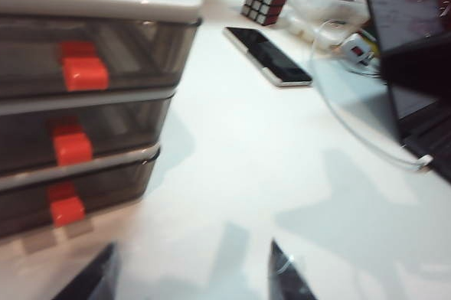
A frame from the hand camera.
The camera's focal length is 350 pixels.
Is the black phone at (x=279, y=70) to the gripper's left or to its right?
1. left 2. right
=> 2. right
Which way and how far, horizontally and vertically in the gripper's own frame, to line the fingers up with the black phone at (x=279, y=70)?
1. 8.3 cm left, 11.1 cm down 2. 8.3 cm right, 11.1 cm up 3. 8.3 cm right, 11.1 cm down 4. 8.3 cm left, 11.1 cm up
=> 3. 8.3 cm right, 11.1 cm down
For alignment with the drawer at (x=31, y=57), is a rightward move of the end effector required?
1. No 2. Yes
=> 1. No
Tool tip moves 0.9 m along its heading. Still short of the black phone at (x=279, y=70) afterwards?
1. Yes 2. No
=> 2. No
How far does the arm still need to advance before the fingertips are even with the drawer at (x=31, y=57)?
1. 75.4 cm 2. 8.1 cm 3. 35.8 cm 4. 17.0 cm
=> 2. 8.1 cm
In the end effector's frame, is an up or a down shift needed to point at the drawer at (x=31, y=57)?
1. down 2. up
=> 2. up
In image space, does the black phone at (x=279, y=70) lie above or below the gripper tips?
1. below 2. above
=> 2. above
